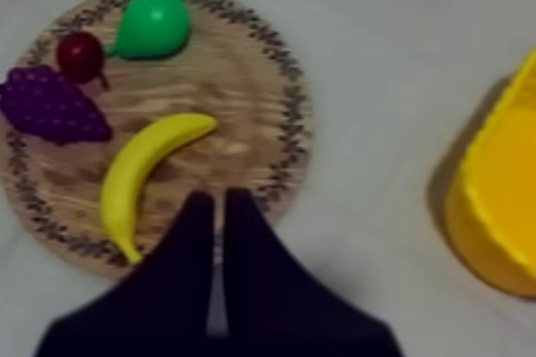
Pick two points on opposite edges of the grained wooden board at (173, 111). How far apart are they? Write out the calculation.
Physical size ≈ 30.6 cm
Endpoints: (0, 175), (298, 66)
Apparent size = sqrt((298 - 0)^2 + (175 - 66)^2) = 317 px
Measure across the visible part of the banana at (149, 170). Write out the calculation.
Physical size ≈ 12.4 cm
Endpoints: (111, 238), (181, 114)
Apparent size = sqrt((181 - 111)^2 + (238 - 114)^2) = 142 px
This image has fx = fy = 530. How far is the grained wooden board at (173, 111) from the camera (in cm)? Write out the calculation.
Distance = focal length * physical size / apparent size = 530 * 30.6 / 317 = 51.2 cm
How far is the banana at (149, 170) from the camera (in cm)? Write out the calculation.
Distance = focal length * physical size / apparent size = 530 * 12.4 / 142 = 46.3 cm
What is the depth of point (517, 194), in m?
0.471
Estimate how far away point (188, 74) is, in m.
0.518
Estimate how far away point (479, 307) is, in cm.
42.9
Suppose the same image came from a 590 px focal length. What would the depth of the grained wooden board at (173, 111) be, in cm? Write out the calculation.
Distance = focal length * physical size / apparent size = 590 * 30.6 / 317 = 57.0 cm
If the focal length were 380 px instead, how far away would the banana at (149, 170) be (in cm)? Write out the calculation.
Distance = focal length * physical size / apparent size = 380 * 12.4 / 142 = 33.2 cm
